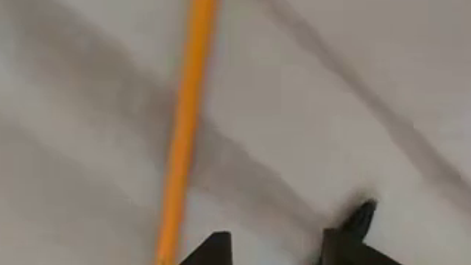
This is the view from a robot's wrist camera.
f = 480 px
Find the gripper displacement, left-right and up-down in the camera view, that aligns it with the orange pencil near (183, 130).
Go 0.027 m left and 0.007 m up.

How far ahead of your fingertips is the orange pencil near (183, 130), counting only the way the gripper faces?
The orange pencil near (183, 130) is 0.070 m ahead.

